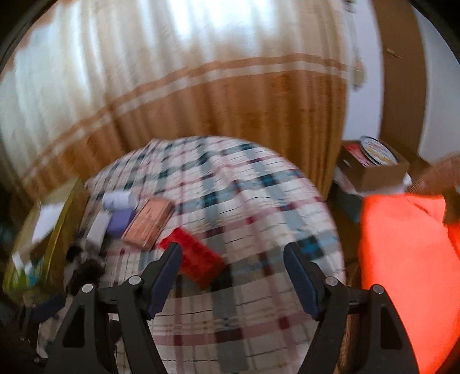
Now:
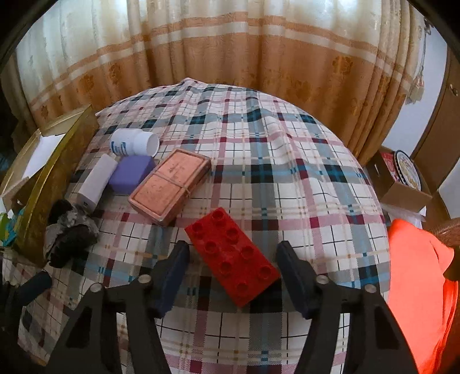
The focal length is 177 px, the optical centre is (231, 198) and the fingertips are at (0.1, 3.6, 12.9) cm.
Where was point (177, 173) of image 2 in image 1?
[151, 214]
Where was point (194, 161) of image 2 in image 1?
[161, 203]
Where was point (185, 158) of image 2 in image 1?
[155, 203]
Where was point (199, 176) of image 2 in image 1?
[166, 212]
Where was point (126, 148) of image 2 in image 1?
[115, 205]
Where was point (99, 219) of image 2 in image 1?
[104, 257]
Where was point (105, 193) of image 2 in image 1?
[106, 239]
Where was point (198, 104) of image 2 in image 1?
[162, 161]
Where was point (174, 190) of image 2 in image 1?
[150, 224]
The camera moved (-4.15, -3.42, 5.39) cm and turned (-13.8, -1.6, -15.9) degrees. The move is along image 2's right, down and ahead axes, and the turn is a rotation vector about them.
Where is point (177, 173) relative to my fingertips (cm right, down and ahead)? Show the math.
Same point in image 1: (151, 214)
Lens distortion: small
Corrected for the turn = (151, 214) rotated by (13.8, 1.6, 15.9) degrees = (160, 149)
Disparity in y = 149 - 173 = -24 px
Pixels from centre = 149 - 198 = -49 px
Depth = (focal length × move down - pixels from centre × move ahead) / disparity = (177 × (-3.42) - (-49) × 5.39) / (-24) = (-605.34 - (-264.11)) / (-24) = -341.23 / (-24) = 14.2 cm
Right of the camera ≈ -4.5 cm
Down from the camera ≈ -2.0 cm
Offset = (right, down, depth) - fingertips = (-4.5, -2.0, 14.2) - (0.1, 3.6, 12.9) = (-4.6, -5.6, 1.3) cm
Between the fingers? no
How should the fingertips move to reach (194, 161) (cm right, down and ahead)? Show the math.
Same point in image 1: (161, 203)
Lens distortion: too large to triangulate
Depth ≈ 15.4 cm
Right of the camera = (x - centre x) × depth / focal length = (194 - 231) × 15.4 / 177 = -3.2 cm
Down from the camera = (y - centre y) × depth / focal length = (161 - 198) × 15.4 / 177 = -3.2 cm
Offset = (right, down, depth) - fingertips = (-3.2, -3.2, 15.4) - (0.1, 3.6, 12.9) = (-3.3, -6.8, 2.5) cm
Between the fingers? no
